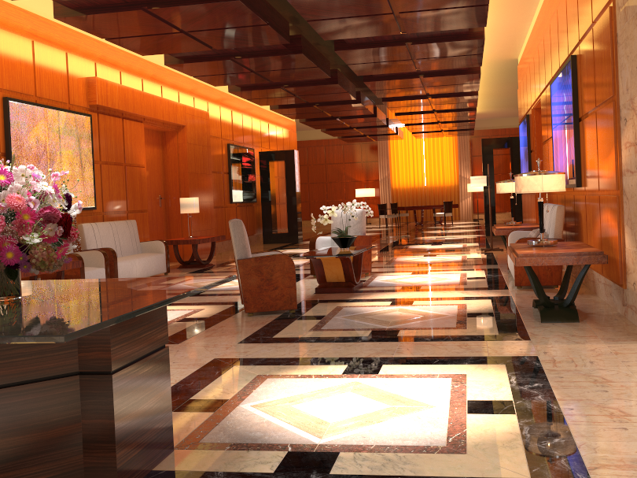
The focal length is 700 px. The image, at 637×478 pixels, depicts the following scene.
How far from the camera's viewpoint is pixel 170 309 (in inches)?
304

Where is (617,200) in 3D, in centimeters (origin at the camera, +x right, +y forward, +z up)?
(253, 579, 32)

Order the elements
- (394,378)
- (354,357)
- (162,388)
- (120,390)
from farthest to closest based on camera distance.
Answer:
(354,357), (394,378), (162,388), (120,390)

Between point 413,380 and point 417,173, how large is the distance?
25.6 m

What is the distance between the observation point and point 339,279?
27.7 ft

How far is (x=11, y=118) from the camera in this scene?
29.2ft

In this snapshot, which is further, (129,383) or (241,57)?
(241,57)

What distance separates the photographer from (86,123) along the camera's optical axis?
10.6 metres

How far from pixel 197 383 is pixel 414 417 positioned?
5.09 ft

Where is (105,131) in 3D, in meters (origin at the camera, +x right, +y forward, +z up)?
(-3.40, 11.27, 1.73)

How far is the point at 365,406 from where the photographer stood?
3782mm

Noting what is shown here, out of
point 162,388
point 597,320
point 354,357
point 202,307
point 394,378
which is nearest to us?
point 162,388

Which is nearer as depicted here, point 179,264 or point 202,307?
point 202,307

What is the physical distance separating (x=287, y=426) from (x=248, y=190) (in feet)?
48.9

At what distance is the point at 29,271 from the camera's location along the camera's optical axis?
299 cm

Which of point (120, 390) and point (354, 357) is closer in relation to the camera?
point (120, 390)

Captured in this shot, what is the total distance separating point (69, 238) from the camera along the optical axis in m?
3.33

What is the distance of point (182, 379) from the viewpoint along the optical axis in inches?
181

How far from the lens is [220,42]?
9259 mm

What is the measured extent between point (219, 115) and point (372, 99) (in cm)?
659

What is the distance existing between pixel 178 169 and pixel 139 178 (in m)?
1.83

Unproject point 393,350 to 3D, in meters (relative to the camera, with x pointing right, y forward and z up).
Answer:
(0.55, 5.12, -0.81)

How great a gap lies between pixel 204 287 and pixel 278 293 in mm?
3692
